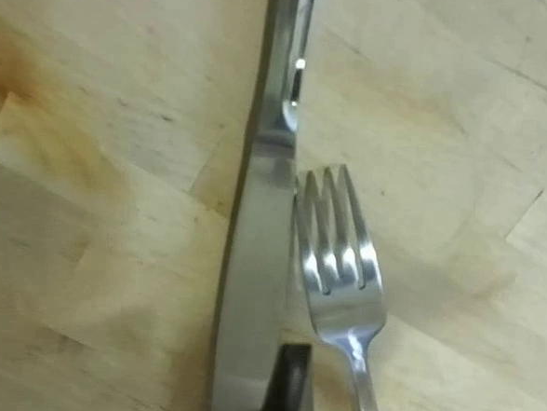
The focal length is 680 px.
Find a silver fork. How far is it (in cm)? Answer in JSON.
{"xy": [349, 306], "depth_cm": 24.5}
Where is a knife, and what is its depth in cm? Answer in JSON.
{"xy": [257, 265], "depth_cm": 24.1}
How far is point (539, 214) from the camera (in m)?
0.249
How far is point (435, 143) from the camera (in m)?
0.234
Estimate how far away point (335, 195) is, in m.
0.235
